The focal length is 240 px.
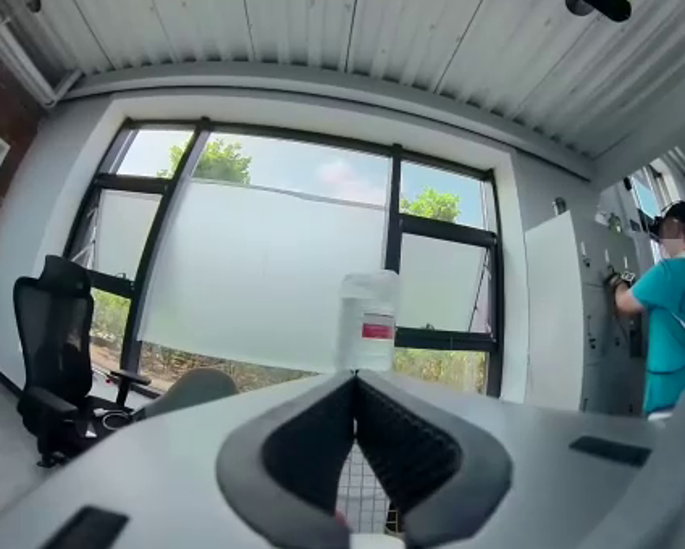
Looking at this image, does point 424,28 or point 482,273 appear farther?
point 482,273

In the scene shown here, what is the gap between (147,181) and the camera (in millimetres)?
1598

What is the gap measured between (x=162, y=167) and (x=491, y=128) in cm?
273.9

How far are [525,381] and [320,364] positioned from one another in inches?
53.12

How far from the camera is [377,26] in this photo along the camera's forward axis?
1.109m

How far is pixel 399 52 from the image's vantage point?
50.08 inches

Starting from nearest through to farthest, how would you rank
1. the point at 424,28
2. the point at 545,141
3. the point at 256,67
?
1. the point at 424,28
2. the point at 256,67
3. the point at 545,141

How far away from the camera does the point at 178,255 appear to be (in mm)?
1581

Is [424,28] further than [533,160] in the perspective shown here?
No

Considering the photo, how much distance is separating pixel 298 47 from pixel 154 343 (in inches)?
92.50

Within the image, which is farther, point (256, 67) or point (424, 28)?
point (256, 67)

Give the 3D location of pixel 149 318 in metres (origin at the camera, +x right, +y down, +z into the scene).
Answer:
(-1.366, 0.342, 1.487)

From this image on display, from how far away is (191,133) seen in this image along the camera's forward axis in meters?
1.754

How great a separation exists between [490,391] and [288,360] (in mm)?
1478

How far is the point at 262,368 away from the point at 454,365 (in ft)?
4.557

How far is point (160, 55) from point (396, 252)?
101.36 inches

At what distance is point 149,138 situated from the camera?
67.60 inches

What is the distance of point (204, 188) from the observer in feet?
5.512

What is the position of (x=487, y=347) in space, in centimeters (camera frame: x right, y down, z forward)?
(105.4, 56.0, 161.9)

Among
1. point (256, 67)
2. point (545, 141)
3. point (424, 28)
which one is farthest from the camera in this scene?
point (545, 141)

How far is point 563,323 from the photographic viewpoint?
3.624 ft

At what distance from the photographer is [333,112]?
1575 mm

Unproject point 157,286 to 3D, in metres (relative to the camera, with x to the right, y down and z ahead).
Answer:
(-1.325, 0.112, 1.530)
